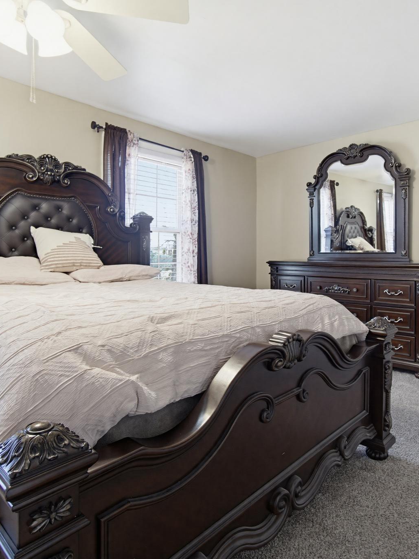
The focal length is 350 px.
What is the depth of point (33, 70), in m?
1.41
